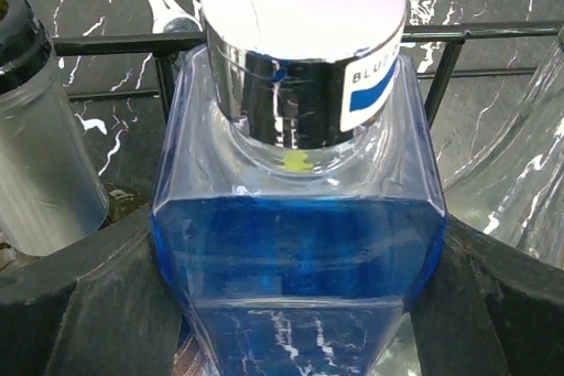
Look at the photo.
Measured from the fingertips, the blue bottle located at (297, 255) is 48mm away.
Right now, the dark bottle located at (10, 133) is 79mm from the gripper tips.
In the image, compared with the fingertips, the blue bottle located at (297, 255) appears lower.
